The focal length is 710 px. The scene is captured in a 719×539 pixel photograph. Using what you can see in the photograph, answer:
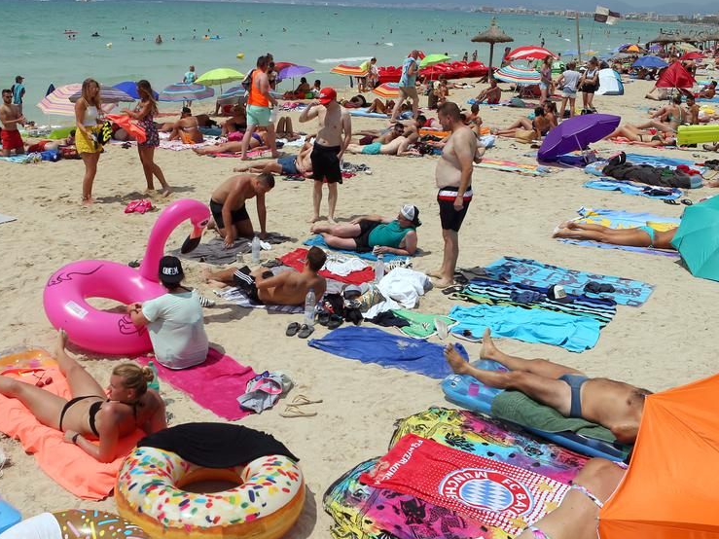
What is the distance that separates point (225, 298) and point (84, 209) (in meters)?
3.96

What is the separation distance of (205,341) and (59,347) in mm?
1134

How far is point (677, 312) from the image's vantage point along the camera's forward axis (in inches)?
275

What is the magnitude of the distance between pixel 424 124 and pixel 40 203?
9.57m

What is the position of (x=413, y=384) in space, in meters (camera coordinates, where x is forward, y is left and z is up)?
(5.43, -0.40, -0.87)

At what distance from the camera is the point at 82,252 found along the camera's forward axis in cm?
792

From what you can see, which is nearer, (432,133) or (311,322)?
(311,322)

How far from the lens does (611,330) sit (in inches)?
257

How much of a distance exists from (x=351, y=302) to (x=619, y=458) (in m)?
2.94

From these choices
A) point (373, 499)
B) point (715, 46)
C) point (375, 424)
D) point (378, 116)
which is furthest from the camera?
point (715, 46)

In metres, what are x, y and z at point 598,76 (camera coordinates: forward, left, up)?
(24.36, -7.79, 6.37)

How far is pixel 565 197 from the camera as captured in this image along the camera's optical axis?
11.3 metres

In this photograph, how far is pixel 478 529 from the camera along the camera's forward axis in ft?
12.6

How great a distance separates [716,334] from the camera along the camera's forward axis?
6.54m

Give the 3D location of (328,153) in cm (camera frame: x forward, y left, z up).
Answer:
(882, 40, 145)

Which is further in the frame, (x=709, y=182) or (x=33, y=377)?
(x=709, y=182)

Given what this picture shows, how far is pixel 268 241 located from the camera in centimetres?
858

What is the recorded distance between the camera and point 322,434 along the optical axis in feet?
15.6

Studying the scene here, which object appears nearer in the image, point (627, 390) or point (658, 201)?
point (627, 390)

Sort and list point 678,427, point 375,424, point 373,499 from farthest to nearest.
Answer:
point 375,424, point 373,499, point 678,427

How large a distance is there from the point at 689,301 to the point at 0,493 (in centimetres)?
634

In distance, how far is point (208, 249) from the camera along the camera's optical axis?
830cm

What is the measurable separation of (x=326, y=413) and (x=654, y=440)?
227 cm
